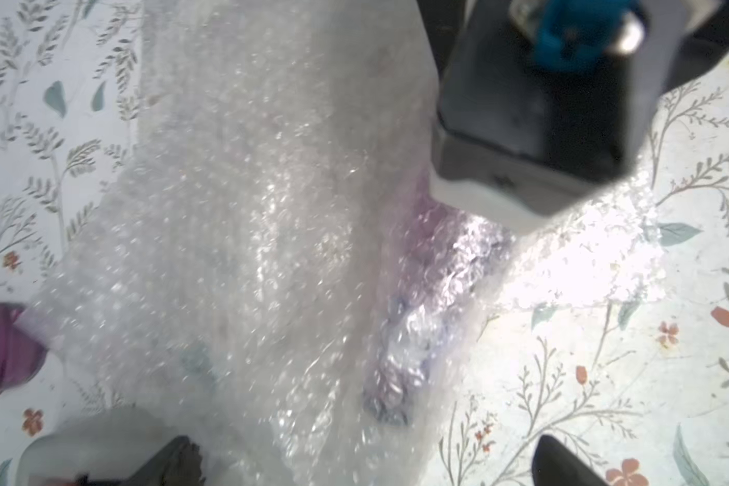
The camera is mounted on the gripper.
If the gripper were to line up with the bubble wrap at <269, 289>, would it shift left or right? Left.
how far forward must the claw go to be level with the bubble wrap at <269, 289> 11.8 cm.
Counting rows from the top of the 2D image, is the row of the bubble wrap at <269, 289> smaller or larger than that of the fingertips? Smaller.
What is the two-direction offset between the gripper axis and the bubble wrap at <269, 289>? 5.5 cm left; 2.5 cm down.
